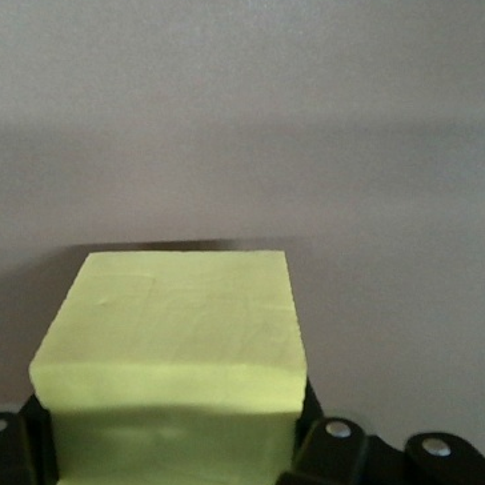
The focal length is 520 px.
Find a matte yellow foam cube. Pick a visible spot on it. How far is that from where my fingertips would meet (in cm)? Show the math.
Where the fingertips would meet: pixel (182, 394), depth ≈ 16.4 cm
Matte yellow foam cube: pixel (167, 369), depth ≈ 11.5 cm
Forward = object depth - fingertip depth = 11.5 - 16.4 = -4.9 cm
Right of the fingertips ≈ 0.0 cm
Down from the fingertips ≈ -2.4 cm
Straight-line distance = √(forward² + right² + down²) = √((-4.9)² + 0.0² + (-2.4)²) = 5.5 cm
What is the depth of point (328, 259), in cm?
20.7
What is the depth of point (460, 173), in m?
0.21
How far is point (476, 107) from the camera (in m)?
0.20
